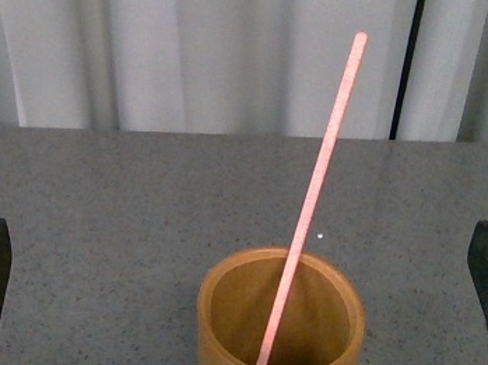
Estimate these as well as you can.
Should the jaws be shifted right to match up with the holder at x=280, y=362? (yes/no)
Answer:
yes
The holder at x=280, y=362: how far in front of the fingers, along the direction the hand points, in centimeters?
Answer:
13.5 centimeters
